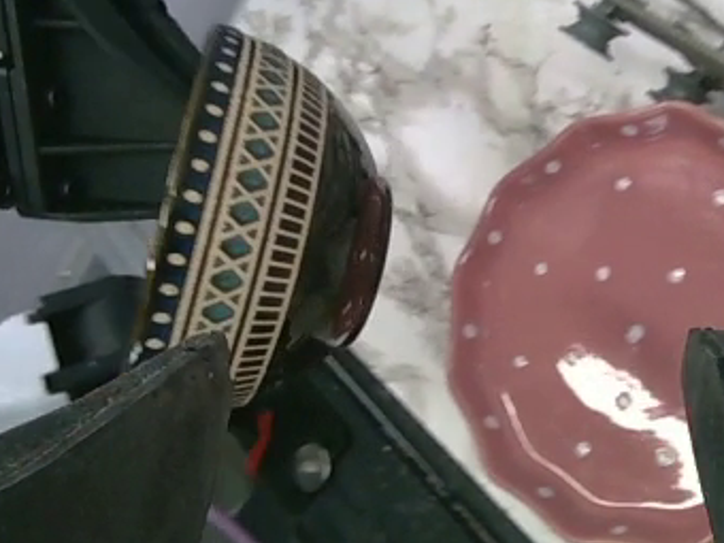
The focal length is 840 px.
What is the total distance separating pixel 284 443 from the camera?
1.883 ft

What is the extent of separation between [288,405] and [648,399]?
0.282 meters

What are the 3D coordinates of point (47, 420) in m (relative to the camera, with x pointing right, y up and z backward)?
(-0.038, -0.018, -0.111)

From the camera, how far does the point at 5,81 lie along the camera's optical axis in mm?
269

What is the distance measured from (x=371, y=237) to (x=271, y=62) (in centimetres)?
5.5

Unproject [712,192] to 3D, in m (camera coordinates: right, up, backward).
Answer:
(0.154, 0.035, -0.349)

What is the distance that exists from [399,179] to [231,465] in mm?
234

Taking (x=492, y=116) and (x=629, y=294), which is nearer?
(x=629, y=294)

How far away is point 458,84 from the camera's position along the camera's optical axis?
0.528 meters

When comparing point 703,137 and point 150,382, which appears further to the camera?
point 703,137

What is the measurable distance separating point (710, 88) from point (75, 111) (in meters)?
0.273

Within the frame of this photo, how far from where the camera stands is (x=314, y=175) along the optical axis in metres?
0.211

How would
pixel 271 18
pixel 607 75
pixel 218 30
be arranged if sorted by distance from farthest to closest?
pixel 271 18 → pixel 607 75 → pixel 218 30

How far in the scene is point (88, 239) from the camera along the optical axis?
798 mm

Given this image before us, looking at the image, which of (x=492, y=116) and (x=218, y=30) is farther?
(x=492, y=116)

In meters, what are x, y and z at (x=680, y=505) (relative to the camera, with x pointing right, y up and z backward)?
(0.132, -0.098, -0.335)

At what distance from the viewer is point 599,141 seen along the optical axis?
384 mm

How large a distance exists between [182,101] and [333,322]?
0.092m

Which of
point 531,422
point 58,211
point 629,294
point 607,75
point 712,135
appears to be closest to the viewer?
point 58,211

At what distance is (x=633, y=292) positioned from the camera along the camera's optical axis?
0.368m

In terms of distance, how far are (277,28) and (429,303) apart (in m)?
0.280

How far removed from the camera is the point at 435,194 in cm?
52.5

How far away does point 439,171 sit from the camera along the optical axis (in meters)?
0.526
